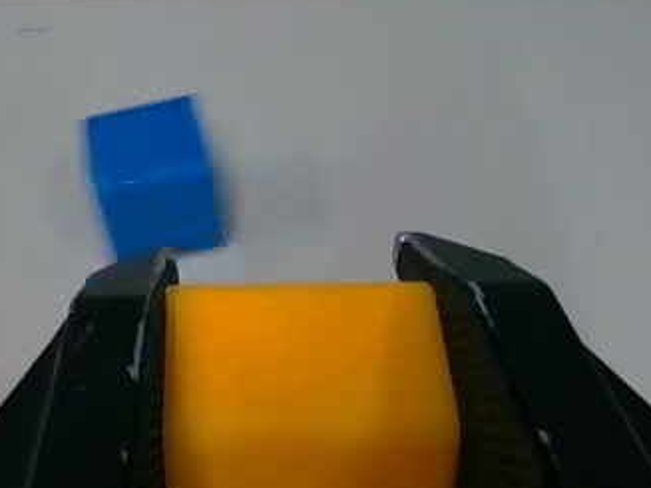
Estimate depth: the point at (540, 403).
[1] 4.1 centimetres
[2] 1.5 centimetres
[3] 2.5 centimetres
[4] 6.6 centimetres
4
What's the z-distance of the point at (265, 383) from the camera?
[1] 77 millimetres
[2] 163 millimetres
1
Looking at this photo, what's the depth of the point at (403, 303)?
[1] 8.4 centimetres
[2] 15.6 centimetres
1
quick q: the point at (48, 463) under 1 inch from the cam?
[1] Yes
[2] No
2
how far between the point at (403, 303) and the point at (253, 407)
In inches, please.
0.8 inches.
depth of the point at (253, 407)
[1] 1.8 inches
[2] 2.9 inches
2
